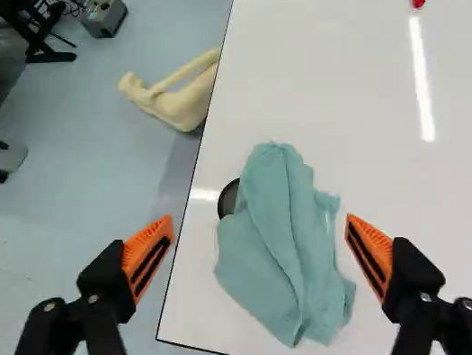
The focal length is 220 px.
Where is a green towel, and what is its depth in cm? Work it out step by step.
Pixel: (280, 240)
Edges: (260, 144), (296, 344)
Size in the image = √((296 − 260)² + (344 − 144)²) = 203 px
Actual size ≈ 24.2 cm
Depth = focal length × actual size ÷ size in the image = 220 × 24.2 ÷ 203 = 26.2 cm
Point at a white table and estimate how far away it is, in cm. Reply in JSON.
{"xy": [463, 181], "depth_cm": 28.8}
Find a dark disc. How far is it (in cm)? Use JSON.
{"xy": [227, 200], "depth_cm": 31.6}
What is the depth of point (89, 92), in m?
1.62
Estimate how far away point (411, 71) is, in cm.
36.1
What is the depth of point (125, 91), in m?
1.40
